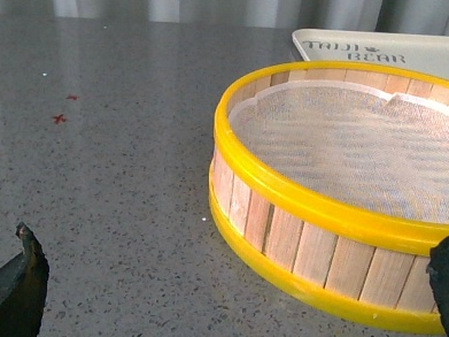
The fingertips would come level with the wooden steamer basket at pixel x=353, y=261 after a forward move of 8.9 cm.
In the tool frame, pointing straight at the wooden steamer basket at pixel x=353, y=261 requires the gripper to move down.
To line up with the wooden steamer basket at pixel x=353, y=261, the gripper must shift right.
